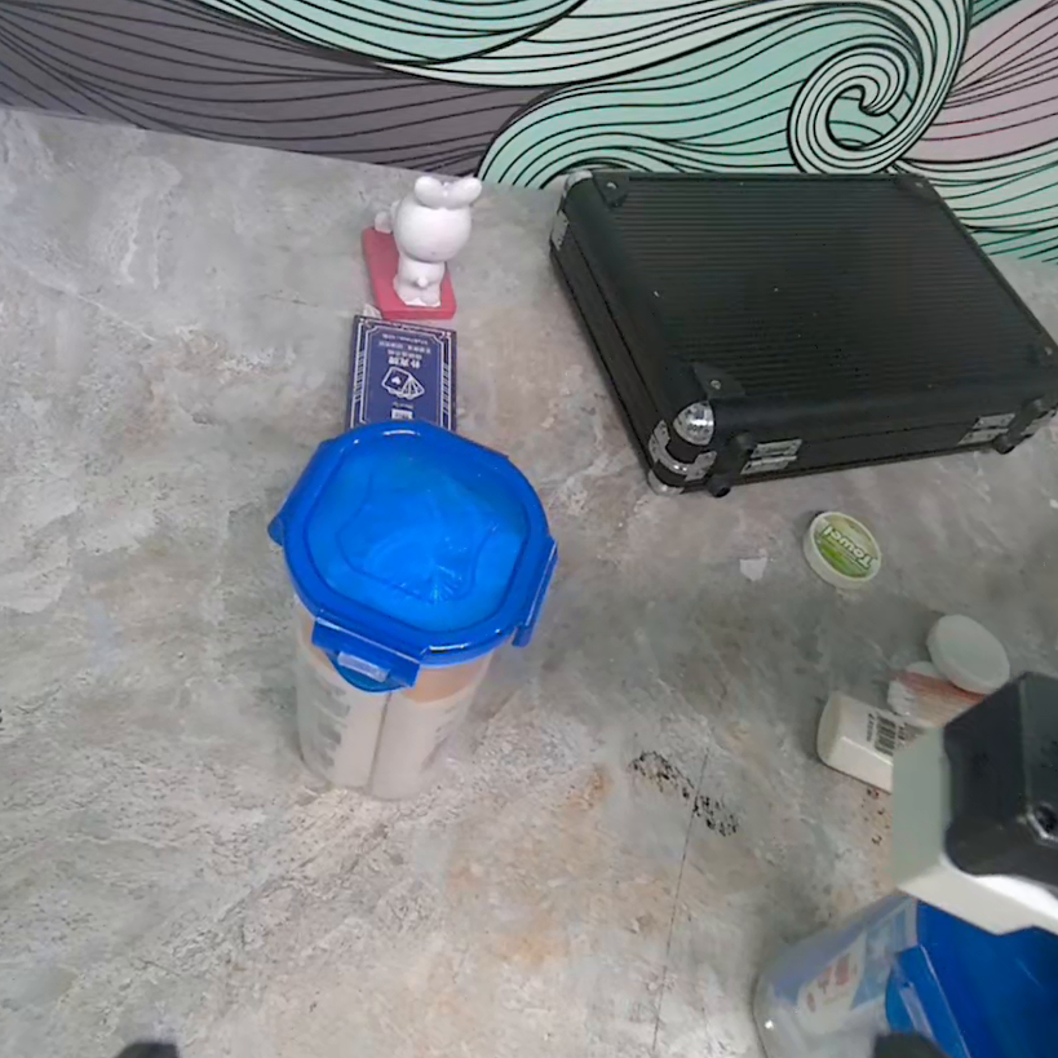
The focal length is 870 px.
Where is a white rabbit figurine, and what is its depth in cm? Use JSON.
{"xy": [432, 218], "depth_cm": 48.9}
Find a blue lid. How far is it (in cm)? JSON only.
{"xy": [415, 541], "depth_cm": 27.5}
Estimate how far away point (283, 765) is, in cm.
37.3
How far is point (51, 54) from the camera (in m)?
0.541
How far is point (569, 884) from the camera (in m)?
0.372
